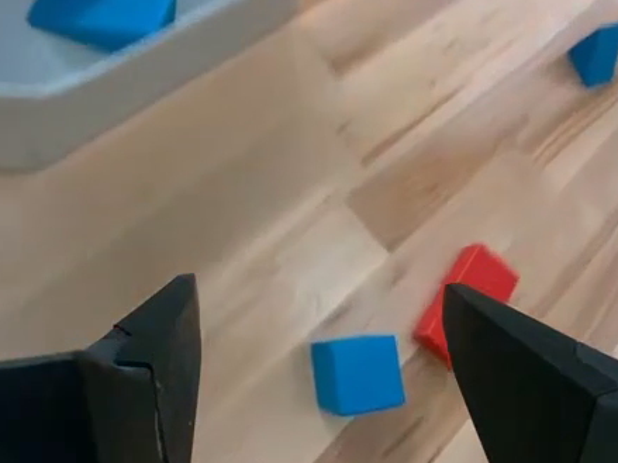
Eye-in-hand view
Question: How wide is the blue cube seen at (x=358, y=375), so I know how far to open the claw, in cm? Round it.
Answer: 4 cm

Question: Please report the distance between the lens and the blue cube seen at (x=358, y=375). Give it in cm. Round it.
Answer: 19 cm

